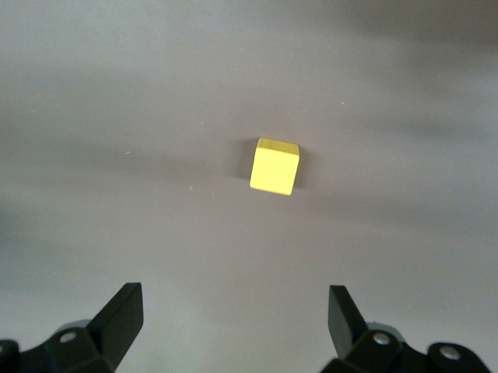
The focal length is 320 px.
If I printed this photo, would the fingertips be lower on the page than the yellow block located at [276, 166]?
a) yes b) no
a
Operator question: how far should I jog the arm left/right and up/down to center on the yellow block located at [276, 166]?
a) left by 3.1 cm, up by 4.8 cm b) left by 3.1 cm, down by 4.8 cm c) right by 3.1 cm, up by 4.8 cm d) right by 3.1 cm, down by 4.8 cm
c
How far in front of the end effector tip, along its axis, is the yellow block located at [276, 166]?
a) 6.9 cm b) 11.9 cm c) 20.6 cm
c
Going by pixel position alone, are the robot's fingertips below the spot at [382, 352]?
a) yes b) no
b
